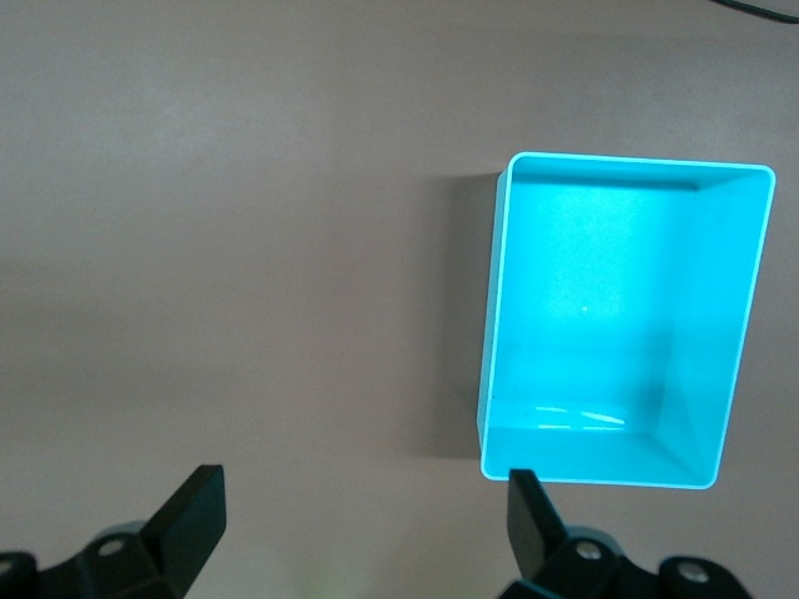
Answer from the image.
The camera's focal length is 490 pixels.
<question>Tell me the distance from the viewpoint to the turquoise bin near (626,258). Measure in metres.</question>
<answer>~0.496 m.</answer>
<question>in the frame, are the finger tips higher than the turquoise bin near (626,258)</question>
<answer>No.</answer>
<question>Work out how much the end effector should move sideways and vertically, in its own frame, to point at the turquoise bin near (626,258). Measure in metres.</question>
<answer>Right 0.244 m; up 0.065 m.</answer>
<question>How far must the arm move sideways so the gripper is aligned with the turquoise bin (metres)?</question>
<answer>Right 0.244 m.</answer>
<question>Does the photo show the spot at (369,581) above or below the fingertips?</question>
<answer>Below.</answer>
